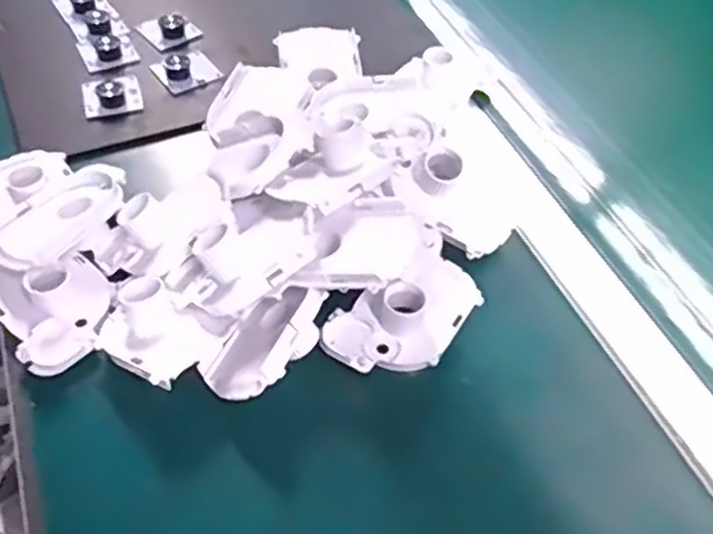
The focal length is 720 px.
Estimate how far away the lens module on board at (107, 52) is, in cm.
62.6
